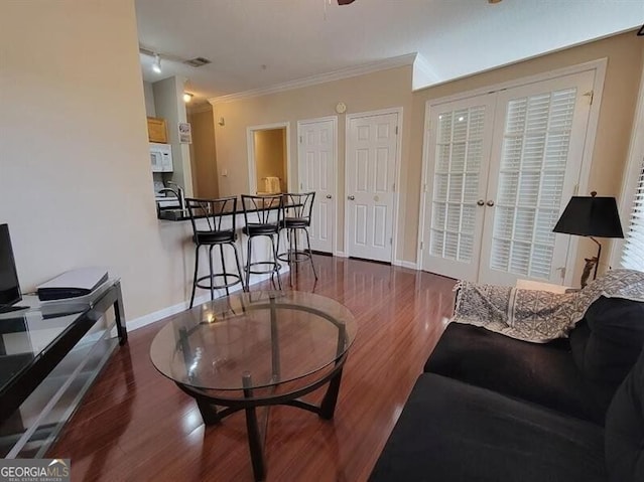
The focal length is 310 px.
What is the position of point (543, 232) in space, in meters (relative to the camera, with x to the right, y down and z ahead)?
(2.16, -0.08, 3.05)

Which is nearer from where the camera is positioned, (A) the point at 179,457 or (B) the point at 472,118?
(A) the point at 179,457

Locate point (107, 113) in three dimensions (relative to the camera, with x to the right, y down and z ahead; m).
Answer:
(-1.55, -0.92, 2.26)

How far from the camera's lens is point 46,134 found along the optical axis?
6.58 ft

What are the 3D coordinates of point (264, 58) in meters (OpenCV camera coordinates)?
(-0.72, -2.28, 3.91)

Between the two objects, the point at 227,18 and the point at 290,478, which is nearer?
the point at 290,478

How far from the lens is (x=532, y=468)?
89cm

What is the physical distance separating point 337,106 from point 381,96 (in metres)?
0.68

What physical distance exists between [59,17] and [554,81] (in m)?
3.86

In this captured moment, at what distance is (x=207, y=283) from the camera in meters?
3.09

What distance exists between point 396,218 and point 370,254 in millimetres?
674

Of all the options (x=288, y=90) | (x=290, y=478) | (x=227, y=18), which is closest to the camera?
(x=290, y=478)

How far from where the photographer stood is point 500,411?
1113mm

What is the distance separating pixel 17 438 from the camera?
4.67 ft

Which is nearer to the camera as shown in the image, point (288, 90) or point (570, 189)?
point (570, 189)

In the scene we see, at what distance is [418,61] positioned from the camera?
3.93 m

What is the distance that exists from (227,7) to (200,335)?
9.14 feet

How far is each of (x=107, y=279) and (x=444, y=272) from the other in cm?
347

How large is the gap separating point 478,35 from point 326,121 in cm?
210

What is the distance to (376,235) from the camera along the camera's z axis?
14.8 feet

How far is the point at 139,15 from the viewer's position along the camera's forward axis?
2902 mm

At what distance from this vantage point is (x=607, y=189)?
2.65m

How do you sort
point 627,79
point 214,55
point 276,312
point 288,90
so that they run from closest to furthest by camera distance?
1. point 276,312
2. point 627,79
3. point 214,55
4. point 288,90
